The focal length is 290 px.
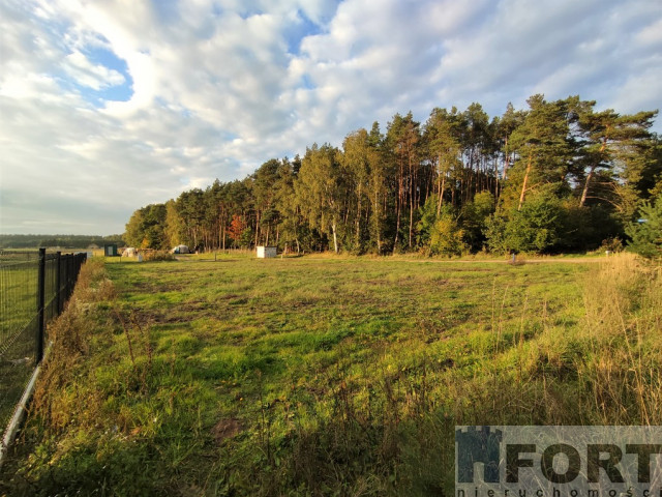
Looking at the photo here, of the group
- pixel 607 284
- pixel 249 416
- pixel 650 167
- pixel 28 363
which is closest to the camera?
pixel 249 416

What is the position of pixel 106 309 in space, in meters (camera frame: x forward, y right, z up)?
(9.08, -7.07, -1.90)

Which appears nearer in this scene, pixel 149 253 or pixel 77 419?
pixel 77 419

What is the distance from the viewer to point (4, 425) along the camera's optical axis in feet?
9.41

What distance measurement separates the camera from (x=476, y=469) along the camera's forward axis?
6.35 ft

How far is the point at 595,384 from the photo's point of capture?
106 inches

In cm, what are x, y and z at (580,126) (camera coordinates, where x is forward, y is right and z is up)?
(3325, 2876, 1399)

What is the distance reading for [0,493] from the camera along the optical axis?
75.0 inches

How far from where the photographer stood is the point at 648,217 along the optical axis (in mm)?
11484

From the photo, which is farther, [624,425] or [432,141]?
[432,141]

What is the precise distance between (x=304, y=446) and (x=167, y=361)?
338 centimetres

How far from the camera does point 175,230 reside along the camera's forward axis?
76938mm

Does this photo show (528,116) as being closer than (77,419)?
No

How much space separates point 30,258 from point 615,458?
288 inches

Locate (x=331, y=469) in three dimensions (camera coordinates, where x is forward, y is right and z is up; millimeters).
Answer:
(2344, 4, -1792)

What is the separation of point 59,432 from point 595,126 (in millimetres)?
46179

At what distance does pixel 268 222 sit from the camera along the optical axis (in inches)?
2142

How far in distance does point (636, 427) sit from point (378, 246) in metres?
36.6

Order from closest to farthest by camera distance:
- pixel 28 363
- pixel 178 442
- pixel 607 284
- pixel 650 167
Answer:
1. pixel 178 442
2. pixel 28 363
3. pixel 607 284
4. pixel 650 167

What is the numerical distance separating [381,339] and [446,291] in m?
6.54

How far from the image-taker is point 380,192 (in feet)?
125

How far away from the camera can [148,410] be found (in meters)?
3.33

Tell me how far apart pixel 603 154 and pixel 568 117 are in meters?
5.80
